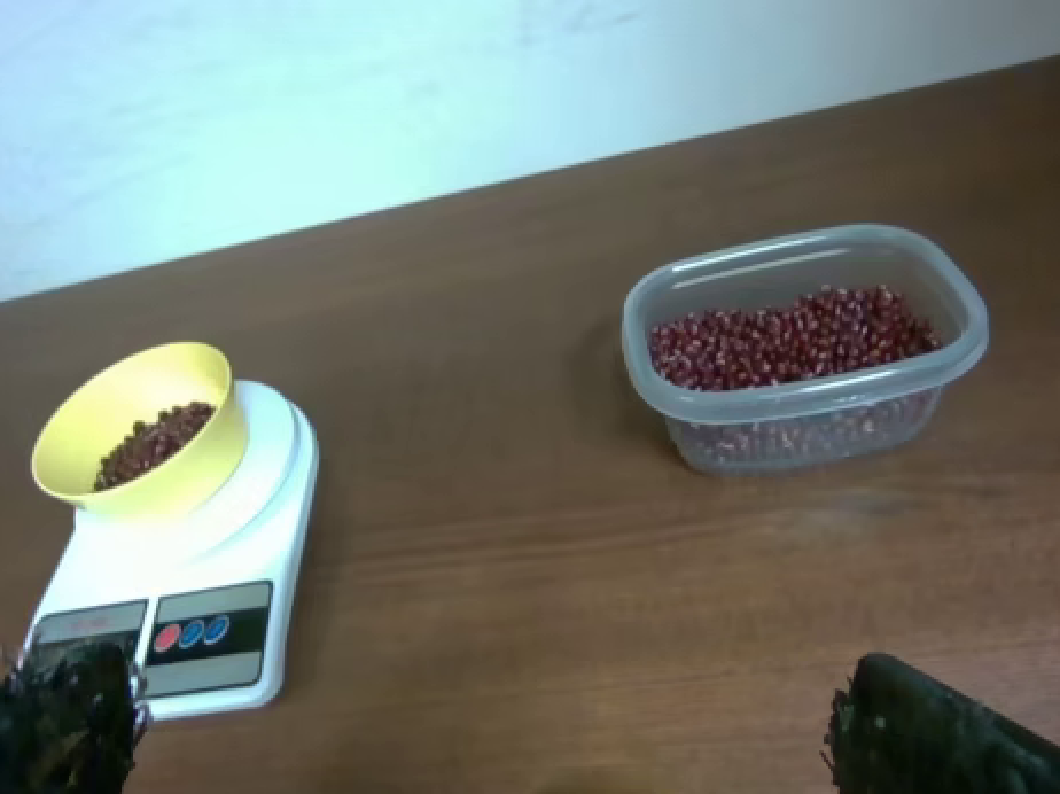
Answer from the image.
In this shot, the vertical image direction of the bowl located at (175, 375) with respect to the scale located at (170, 586) is up.
To bring the bowl located at (175, 375) to the horizontal middle of the image, push it to the right.
For it to be horizontally centred in the picture, the scale located at (170, 586) would have to travel to the right.
